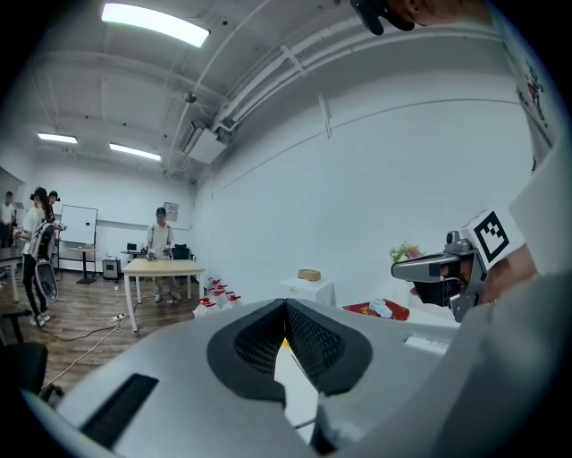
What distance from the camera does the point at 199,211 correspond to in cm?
335.0

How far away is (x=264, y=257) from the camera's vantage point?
148.4 cm

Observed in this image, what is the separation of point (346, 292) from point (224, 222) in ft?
6.823

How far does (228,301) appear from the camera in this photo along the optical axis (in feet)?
4.614

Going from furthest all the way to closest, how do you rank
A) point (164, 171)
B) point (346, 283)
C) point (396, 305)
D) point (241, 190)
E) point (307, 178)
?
point (164, 171) > point (241, 190) > point (307, 178) > point (346, 283) > point (396, 305)

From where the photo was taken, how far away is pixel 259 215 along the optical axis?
5.246ft

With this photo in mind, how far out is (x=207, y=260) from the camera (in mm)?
2637

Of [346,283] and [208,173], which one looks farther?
[208,173]

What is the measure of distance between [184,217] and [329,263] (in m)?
4.653

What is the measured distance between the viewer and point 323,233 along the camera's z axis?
1058 mm

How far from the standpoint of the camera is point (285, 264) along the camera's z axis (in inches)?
50.35

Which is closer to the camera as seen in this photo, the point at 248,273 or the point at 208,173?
the point at 248,273

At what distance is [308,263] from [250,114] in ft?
9.333

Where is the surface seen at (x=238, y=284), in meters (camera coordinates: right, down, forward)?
(-0.664, 0.778, 1.786)

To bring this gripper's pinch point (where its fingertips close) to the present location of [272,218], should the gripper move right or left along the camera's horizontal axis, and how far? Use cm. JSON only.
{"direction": "left", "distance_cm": 14.9}

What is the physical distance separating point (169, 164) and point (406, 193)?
469.1 cm

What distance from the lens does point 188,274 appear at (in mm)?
1477

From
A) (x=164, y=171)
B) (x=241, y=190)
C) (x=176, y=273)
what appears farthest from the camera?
(x=164, y=171)

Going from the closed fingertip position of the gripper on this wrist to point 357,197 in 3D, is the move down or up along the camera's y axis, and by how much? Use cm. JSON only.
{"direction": "up", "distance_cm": 29.4}

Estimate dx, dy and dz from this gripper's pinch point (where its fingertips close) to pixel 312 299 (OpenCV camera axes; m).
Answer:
(0.152, 0.355, 0.630)

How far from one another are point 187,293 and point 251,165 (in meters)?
2.848

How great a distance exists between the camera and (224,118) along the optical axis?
1.607 metres

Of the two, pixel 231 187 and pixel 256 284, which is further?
pixel 231 187

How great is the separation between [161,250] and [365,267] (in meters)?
2.987

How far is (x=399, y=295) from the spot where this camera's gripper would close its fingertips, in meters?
0.757

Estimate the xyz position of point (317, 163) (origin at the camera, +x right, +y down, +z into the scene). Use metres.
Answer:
(0.298, -0.612, 1.147)

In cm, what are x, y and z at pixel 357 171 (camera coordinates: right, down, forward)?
(54.8, -44.9, 91.6)
